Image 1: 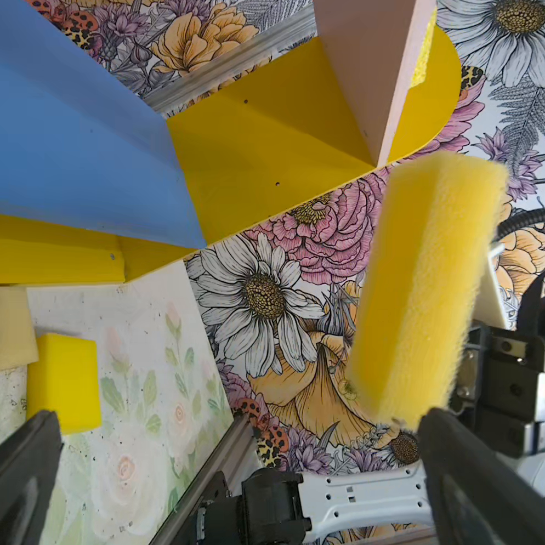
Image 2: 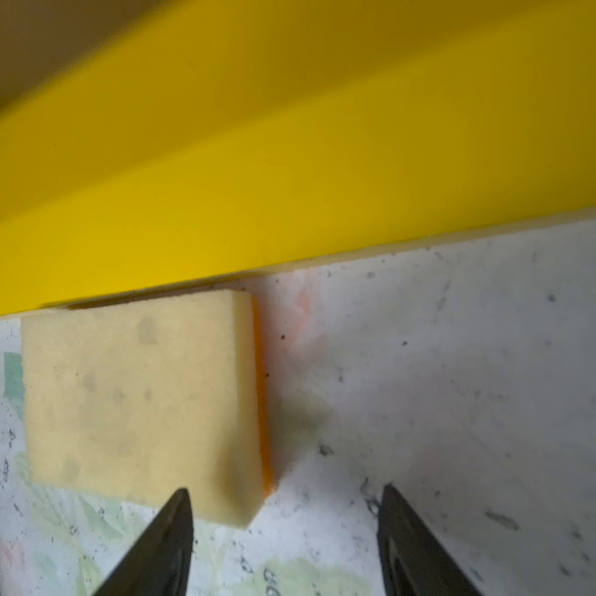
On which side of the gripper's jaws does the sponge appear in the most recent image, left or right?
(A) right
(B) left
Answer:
(B)
